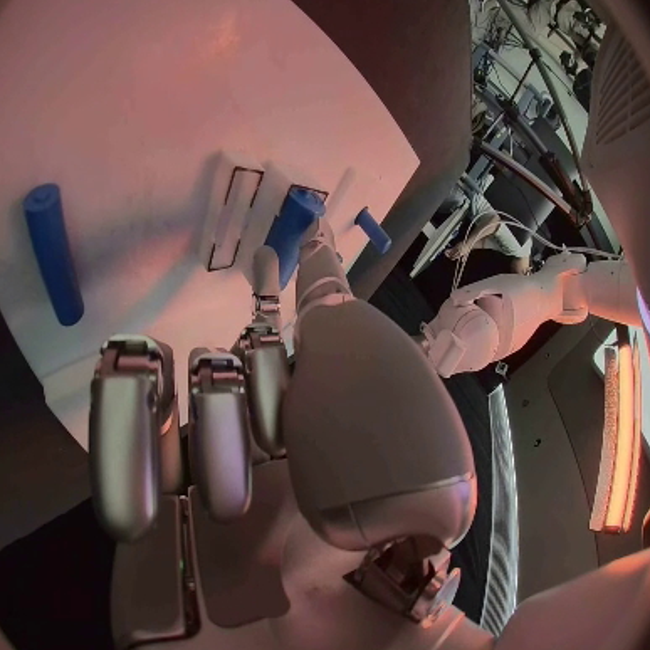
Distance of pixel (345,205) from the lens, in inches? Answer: ~7.8 inches
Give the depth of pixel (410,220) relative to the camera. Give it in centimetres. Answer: ~46.4 centimetres
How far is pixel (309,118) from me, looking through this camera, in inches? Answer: ~4.4 inches
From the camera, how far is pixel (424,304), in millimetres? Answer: ~2438 millimetres
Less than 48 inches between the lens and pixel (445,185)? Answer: Yes
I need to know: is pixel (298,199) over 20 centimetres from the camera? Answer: No
